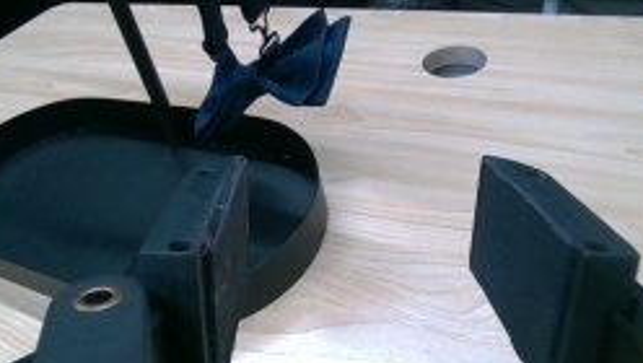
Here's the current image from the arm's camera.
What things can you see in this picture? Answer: I can see a dark blue bow tie, a black tray with a raised rim and an upright post, a table with a round hole, and two black gripper jaws.
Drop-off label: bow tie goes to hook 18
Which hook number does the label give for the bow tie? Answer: The label says the bow tie goes to hook 18.
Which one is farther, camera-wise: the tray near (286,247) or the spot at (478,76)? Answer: spot at (478,76)
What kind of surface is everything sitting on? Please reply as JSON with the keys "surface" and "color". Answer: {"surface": "wooden tabletop", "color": "light tan"}
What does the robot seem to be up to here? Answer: It seems to be handling a bow tie that hangs by a black tray, perhaps to pick it up or hang it there.
